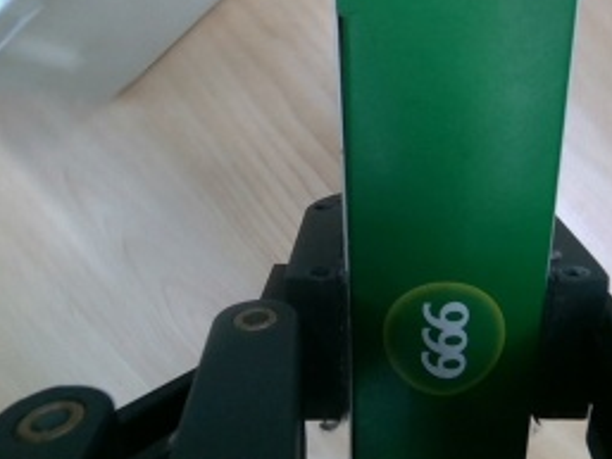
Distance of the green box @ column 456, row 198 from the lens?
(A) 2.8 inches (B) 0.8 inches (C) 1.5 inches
A
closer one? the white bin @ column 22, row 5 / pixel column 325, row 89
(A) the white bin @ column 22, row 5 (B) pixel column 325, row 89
A
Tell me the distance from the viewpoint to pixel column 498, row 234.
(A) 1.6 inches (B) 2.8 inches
B
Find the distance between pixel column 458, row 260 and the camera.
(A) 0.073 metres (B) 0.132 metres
A
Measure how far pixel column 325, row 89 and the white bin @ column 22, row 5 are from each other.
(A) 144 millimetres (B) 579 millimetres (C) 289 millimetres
A
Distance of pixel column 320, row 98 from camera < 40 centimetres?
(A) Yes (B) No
A
